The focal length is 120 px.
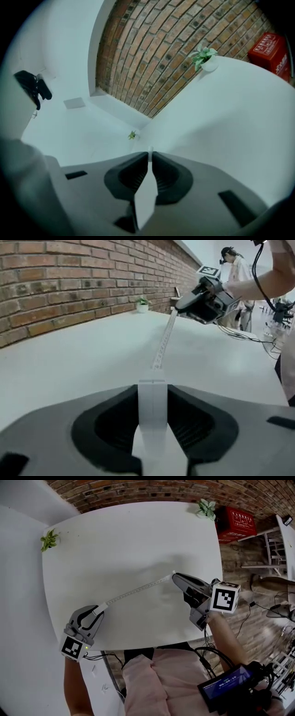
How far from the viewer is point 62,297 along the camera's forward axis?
0.444 metres

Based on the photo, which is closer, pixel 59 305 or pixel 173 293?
pixel 59 305

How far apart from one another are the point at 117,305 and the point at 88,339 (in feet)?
1.725

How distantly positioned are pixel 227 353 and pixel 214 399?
229mm

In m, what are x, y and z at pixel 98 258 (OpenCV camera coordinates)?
(-0.279, -0.527, 0.479)

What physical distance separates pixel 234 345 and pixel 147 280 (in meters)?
0.909

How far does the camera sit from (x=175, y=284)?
4.482 ft

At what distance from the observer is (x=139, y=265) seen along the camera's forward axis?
0.738 meters

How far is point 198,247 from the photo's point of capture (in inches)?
50.06

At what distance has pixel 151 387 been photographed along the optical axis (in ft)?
0.345

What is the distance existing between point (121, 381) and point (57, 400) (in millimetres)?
104

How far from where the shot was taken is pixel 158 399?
10.6 cm

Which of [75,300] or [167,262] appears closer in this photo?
[75,300]

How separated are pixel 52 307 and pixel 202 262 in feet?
8.085

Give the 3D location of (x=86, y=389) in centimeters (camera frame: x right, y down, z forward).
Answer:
(-9.5, 5.3, 18.4)

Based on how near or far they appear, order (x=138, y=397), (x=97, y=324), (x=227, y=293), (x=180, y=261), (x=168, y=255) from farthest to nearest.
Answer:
(x=180, y=261) → (x=168, y=255) → (x=97, y=324) → (x=227, y=293) → (x=138, y=397)

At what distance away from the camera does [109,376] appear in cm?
21.1

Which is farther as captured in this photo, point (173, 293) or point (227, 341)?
point (173, 293)

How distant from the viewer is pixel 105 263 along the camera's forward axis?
0.526 meters

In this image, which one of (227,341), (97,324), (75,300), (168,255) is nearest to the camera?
(227,341)

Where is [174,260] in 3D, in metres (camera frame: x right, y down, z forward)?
(0.332, -1.174, 1.126)

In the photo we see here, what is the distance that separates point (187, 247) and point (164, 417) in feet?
5.715

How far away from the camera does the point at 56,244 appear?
28.7 cm
